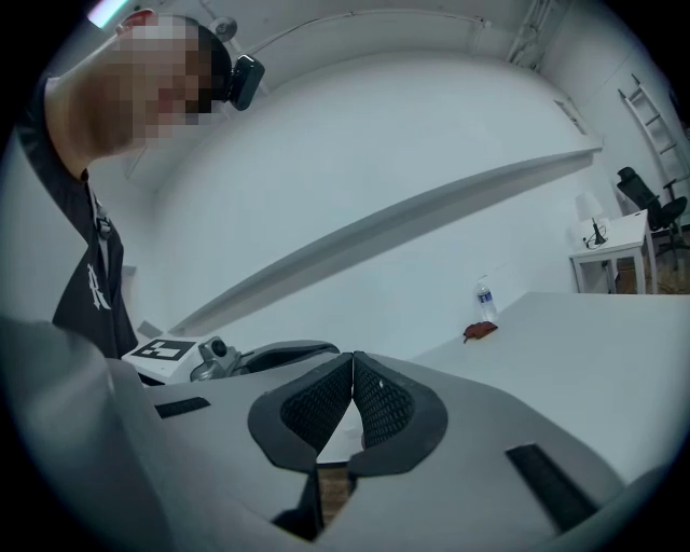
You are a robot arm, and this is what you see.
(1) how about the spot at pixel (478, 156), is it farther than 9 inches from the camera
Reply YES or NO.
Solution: YES.
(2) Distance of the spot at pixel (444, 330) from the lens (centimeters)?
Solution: 71.0 centimeters.
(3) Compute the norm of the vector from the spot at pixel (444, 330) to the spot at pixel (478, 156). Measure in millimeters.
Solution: 879 millimeters.
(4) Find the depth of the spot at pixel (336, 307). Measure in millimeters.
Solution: 768 millimeters.
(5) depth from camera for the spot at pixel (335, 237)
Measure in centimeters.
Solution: 69.6 centimeters.
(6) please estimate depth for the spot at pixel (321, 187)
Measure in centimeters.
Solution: 64.9 centimeters.
